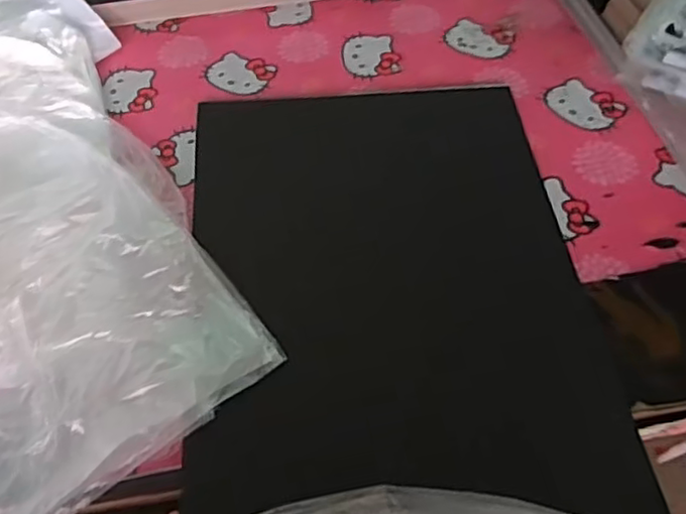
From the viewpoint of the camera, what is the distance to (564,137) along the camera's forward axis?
2.641 ft

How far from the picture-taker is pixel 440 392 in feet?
2.251

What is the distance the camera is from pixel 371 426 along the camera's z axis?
67.2 centimetres

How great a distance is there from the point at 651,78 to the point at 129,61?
0.612 m

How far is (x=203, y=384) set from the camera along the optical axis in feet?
1.886

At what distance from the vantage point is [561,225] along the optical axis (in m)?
0.728

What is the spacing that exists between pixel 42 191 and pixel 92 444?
30.2 cm

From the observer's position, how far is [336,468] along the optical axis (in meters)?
0.650

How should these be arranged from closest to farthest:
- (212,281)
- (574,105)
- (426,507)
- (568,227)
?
(426,507) → (212,281) → (568,227) → (574,105)

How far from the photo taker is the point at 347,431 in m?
0.667

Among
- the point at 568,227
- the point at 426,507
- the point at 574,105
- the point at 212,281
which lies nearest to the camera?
the point at 426,507

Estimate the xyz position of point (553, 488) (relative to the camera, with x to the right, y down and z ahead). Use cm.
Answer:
(18.4, 20.5, 65.2)

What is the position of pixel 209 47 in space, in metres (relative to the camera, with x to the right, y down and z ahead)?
(-0.186, -0.290, 0.860)

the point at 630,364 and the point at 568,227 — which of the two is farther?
the point at 568,227

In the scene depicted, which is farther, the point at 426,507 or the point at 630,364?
the point at 630,364

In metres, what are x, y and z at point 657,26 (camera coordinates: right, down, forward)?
(0.264, -0.200, 0.585)

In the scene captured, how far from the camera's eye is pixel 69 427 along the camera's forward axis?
56.9 cm

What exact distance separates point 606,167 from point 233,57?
18.69 inches

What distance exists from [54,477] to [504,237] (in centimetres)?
50.1

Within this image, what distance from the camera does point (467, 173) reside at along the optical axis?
2.504ft

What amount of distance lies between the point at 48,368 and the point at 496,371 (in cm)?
43.3

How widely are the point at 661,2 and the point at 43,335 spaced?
2.091ft

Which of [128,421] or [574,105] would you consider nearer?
[128,421]
